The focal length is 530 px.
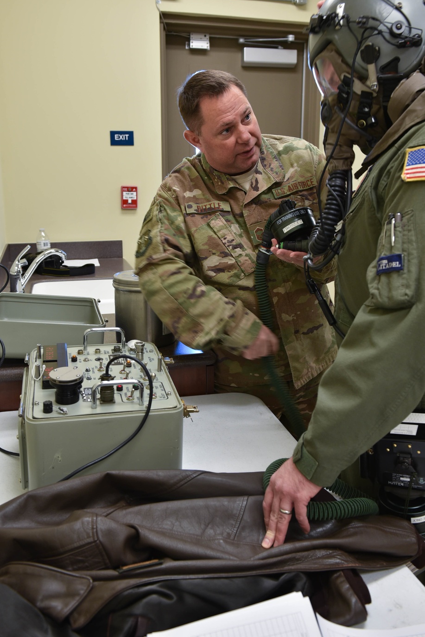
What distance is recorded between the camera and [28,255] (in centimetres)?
303

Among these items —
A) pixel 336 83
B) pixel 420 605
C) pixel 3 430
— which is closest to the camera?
pixel 420 605

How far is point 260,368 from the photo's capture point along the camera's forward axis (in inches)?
66.9

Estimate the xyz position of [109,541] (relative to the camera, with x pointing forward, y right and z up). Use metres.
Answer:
(0.82, -0.16, -0.34)

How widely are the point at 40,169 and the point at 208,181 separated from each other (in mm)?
2035

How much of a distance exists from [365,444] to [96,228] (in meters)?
2.94

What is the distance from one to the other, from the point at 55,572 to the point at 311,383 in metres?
1.11

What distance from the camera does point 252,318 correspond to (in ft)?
4.74

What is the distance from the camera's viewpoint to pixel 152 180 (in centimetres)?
353

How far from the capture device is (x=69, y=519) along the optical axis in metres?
0.86

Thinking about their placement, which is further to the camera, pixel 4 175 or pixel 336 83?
pixel 4 175

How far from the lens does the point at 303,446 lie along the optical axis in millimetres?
909

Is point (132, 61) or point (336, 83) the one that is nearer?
point (336, 83)

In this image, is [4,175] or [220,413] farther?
[4,175]

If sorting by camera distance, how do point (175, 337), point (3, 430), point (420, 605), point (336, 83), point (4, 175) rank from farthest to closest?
point (4, 175)
point (175, 337)
point (3, 430)
point (336, 83)
point (420, 605)

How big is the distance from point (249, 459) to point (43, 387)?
49cm

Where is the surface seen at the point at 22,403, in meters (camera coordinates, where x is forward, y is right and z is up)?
(1.09, -0.39, -0.17)

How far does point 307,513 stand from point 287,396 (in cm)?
63

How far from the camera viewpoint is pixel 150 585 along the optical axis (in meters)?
0.77

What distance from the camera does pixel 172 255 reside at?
1.56m

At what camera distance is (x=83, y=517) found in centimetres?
84

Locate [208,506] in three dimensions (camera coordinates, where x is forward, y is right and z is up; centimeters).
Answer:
(93, -1, -33)

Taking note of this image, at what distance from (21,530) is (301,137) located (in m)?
3.61
